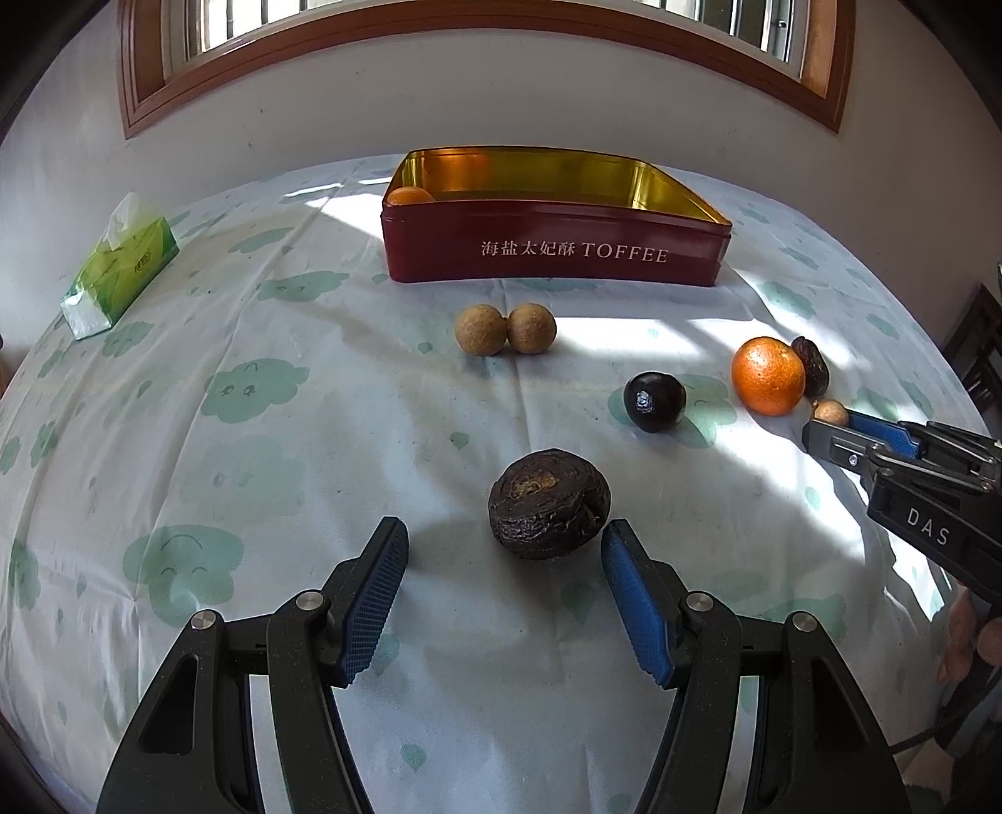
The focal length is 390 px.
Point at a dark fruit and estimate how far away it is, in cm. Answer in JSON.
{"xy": [550, 503], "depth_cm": 10.3}
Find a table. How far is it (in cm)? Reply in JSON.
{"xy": [263, 437], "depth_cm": 14.7}
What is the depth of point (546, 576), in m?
0.119
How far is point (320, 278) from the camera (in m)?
0.227
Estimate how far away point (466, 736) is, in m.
0.084
